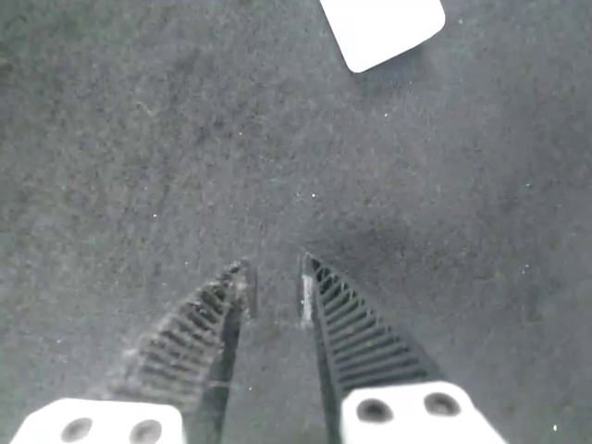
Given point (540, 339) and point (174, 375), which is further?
point (540, 339)

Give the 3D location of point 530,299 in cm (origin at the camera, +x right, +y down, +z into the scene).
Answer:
(10.1, 3.5, 17.7)

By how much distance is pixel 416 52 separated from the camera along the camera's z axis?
0.155m

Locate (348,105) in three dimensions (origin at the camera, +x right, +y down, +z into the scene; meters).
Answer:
(0.021, -0.041, 0.156)

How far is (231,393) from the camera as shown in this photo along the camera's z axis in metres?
0.173

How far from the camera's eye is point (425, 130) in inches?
6.31

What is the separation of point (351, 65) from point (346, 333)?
0.310 ft

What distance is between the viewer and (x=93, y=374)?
16.7cm

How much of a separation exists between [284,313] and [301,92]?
86 mm

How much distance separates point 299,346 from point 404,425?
102 millimetres

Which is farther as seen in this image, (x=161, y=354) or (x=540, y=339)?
(x=540, y=339)

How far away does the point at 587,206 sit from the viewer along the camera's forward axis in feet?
0.564

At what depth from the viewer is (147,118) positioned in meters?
0.151

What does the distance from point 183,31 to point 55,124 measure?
0.182 ft

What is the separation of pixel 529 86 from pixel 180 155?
5.29 inches

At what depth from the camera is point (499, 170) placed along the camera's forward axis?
0.544ft

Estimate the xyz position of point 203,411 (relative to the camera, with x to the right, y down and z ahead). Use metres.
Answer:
(-0.017, 0.039, 0.083)

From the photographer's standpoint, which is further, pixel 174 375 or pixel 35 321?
pixel 35 321

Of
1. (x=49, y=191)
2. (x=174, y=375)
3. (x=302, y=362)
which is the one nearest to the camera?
(x=174, y=375)

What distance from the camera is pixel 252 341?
0.557 feet

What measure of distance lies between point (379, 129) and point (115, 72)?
9.7 centimetres

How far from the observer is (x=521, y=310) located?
17.8 cm

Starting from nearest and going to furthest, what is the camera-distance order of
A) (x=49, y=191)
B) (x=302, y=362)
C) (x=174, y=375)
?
(x=174, y=375) → (x=49, y=191) → (x=302, y=362)
